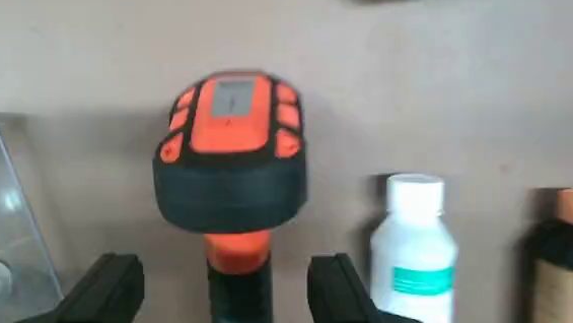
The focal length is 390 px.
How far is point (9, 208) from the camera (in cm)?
25.6
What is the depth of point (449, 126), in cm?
23.9
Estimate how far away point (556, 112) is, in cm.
23.5
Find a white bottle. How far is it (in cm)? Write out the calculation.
Position in the image: (414, 247)
Edge pixels: (372, 256), (454, 261)
Size in pixels = sqrt((454 - 372)**2 + (261 - 256)**2) = 82 px
True size ~ 4.3 cm
Distance from the camera = focal length * true size / size in pixels = 390 * 4.3 / 82 = 20.5 cm
